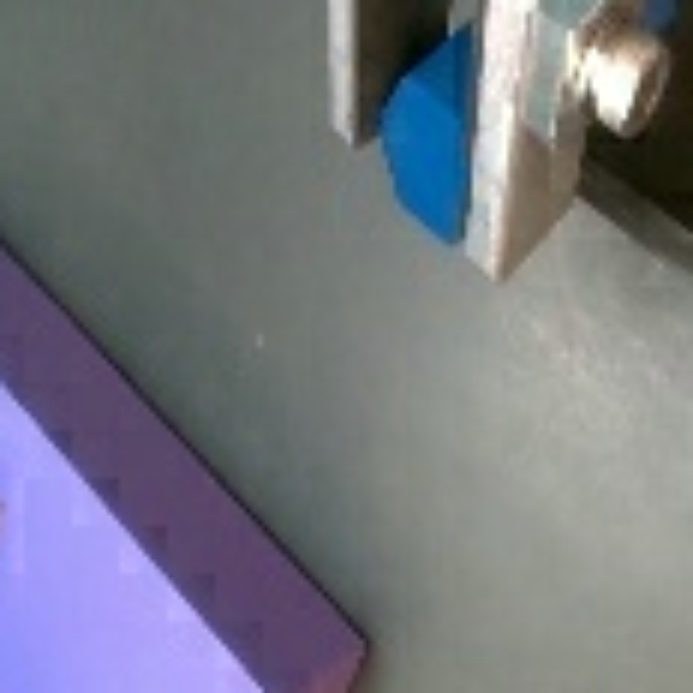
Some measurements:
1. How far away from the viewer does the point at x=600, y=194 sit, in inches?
7.8 in
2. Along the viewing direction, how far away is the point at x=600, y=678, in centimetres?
24.9 cm
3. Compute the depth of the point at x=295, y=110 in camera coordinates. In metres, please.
0.291 m
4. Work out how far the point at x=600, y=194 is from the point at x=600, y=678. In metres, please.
0.106 m
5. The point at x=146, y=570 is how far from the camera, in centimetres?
25.4 cm
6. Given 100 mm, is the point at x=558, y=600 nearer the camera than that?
Nope
